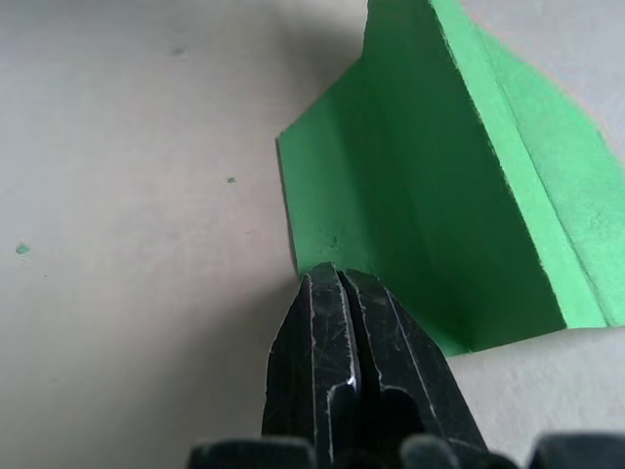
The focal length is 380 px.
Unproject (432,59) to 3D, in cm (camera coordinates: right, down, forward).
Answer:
(2.9, -4.3, 9.4)

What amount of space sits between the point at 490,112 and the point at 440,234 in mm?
33

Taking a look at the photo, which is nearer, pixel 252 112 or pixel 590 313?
pixel 590 313

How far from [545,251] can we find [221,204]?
3.44 inches

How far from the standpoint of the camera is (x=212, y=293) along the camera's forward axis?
105 mm

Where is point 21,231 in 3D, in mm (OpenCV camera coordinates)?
(-85, 0, 110)

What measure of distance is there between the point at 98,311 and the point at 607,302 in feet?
0.446

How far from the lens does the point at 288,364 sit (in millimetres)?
63

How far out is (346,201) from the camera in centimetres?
11.6

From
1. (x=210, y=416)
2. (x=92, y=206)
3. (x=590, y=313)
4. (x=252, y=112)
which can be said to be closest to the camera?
(x=590, y=313)

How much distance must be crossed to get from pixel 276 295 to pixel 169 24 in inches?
4.84

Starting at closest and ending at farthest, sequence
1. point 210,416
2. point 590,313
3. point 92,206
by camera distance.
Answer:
point 590,313, point 210,416, point 92,206

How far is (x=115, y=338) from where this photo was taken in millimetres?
99

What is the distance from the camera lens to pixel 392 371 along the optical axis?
0.061m

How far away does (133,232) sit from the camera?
0.113 meters

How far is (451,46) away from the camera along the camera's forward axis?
0.286ft

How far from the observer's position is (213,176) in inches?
4.85

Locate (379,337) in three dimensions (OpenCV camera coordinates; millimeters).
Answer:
(11, 18, 67)

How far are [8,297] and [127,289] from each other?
3.1 centimetres

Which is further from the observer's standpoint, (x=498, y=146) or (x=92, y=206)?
(x=92, y=206)

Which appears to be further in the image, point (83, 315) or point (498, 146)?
point (83, 315)

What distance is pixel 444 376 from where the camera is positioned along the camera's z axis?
0.204ft

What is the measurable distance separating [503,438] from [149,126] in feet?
0.455
